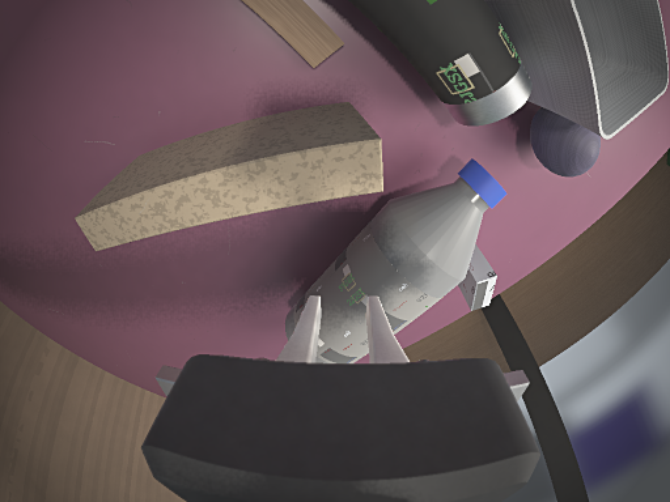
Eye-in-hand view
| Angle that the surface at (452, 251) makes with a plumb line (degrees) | 57 |
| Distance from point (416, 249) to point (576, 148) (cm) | 12.3 |
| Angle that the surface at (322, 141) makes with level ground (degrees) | 89 |
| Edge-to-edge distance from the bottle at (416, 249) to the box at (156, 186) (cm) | 3.9 |
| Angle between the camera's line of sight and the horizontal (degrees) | 49 |
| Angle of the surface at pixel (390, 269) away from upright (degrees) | 44 |
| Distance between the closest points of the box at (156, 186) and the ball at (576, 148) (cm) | 12.0 |
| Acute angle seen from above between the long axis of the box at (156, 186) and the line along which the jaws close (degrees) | 6 |
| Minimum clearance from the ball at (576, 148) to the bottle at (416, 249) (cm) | 4.2 |
